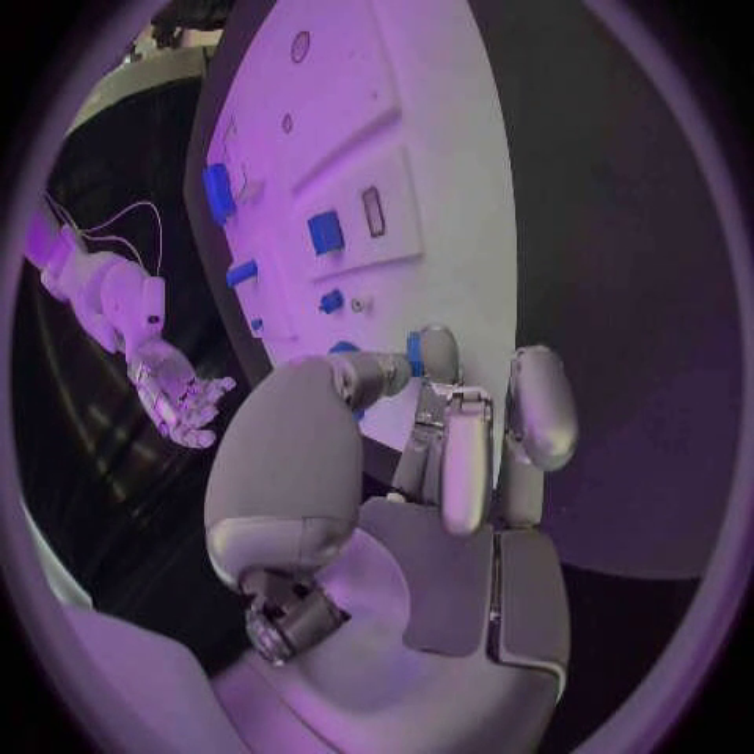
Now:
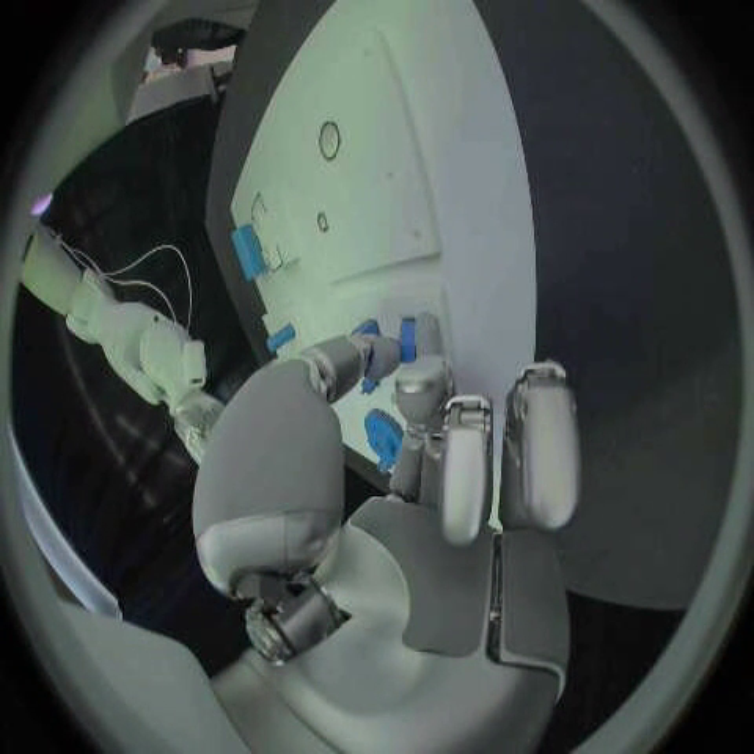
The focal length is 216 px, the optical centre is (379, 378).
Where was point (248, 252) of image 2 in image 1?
[217, 188]
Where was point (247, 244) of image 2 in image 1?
[217, 183]
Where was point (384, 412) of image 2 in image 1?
[347, 345]
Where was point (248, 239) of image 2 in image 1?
[219, 178]
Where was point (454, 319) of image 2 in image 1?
[421, 183]
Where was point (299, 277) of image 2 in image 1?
[263, 202]
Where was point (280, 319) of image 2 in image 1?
[245, 263]
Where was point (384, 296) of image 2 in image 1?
[343, 180]
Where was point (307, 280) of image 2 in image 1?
[270, 201]
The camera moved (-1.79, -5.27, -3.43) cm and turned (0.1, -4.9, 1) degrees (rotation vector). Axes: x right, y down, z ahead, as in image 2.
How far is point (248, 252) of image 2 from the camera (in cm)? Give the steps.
In image 1: (217, 188)
Lens distortion: too large to triangulate
Depth by eye ≈ 23.3 cm
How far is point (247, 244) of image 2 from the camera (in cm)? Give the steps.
In image 1: (217, 183)
Lens distortion: too large to triangulate
Depth by eye ≈ 22.9 cm
